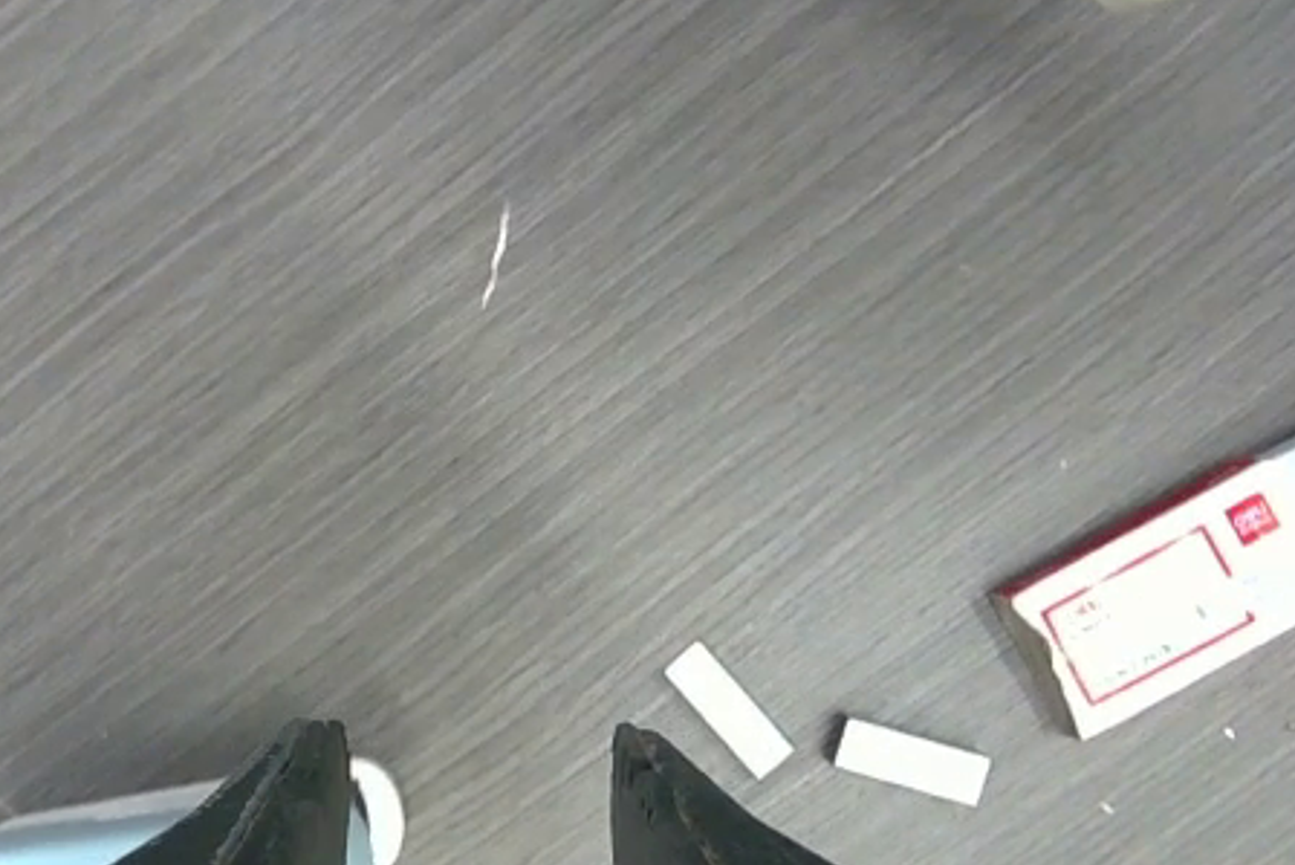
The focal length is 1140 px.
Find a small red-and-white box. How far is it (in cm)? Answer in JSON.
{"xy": [1232, 562], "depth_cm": 26.2}
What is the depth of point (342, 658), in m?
0.284
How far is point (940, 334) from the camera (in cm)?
27.3
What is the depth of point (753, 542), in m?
0.278
